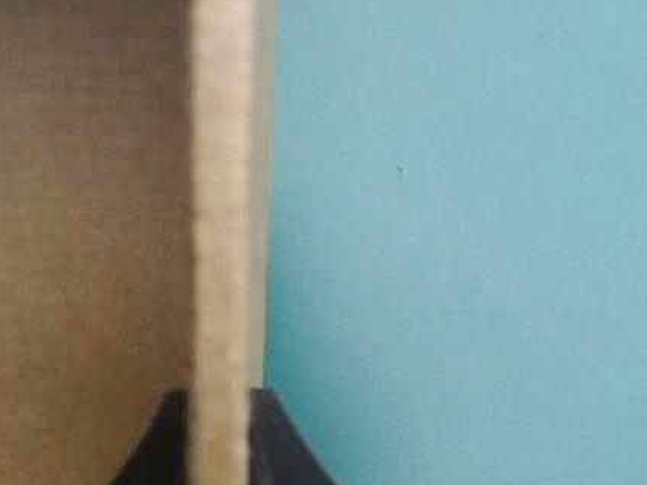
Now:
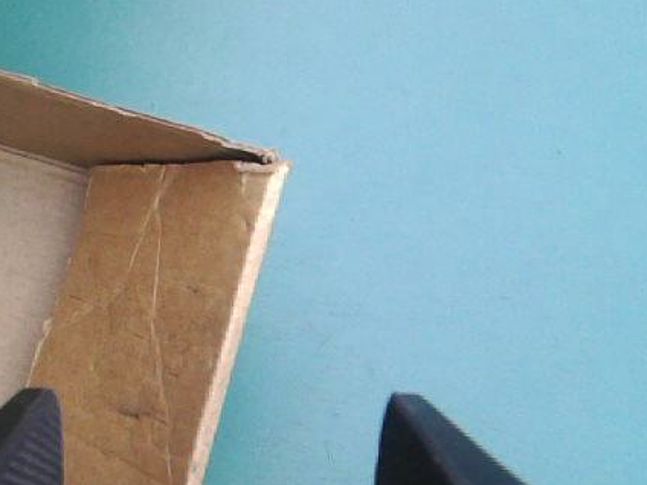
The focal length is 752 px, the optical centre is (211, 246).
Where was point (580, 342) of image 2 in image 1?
[426, 350]
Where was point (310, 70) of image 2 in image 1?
hidden
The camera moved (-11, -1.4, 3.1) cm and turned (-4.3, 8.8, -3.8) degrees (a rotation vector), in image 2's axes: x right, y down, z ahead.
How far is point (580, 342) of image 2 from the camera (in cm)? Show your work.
Same point in image 1: (426, 350)
Lens distortion: small
Corrected for the turn = (426, 350) rotated by (4.3, -8.8, 3.8) degrees = (299, 300)
Shift in x = 299 - 580 = -281 px
Pixels from centre = 299 - 211 = 88 px
Depth = (focal length * move right - pixels from centre * move ahead) / shift = (752 * (-11) - 88 * 3.1) / (-281) = (-8272 - 272.8) / (-281) = -8544.8 / (-281) = 30.4 cm
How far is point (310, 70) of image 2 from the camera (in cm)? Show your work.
Same point in image 1: hidden, so can't triangulate
Depth ~ 31.1 cm
